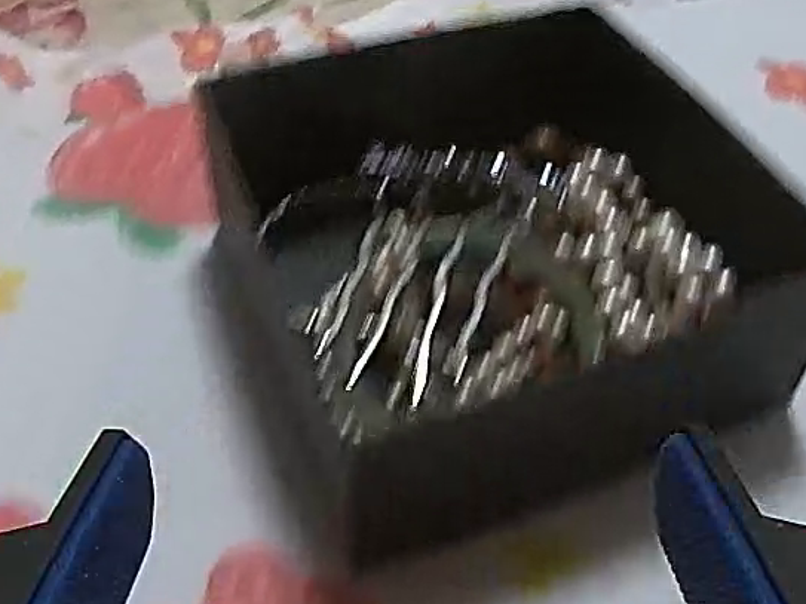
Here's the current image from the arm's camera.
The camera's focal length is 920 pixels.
Q: Suppose the lens faces south horizontally: is the black box located at (558,434) more to the west or east of the image centre?
A: west
Q: Which way should I slide the crop box to centre the black box located at (558,434), right or left?
A: right
